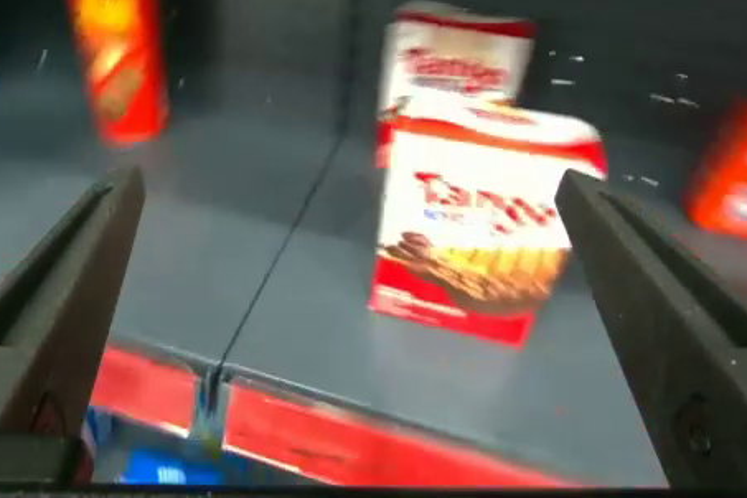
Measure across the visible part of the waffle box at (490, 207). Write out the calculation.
True size: about 13.9 cm
Edge pixels: (469, 334), (507, 108)
Apparent size = sqrt((507 - 469)^2 + (334 - 108)^2) = 229 px
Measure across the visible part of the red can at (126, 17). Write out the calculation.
True size: about 6.7 cm
Edge pixels: (76, 27), (159, 12)
Apparent size = sqrt((159 - 76)^2 + (27 - 12)^2) = 84 px
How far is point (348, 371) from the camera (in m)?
0.31
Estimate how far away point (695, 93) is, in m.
0.42
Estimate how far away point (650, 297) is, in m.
0.09
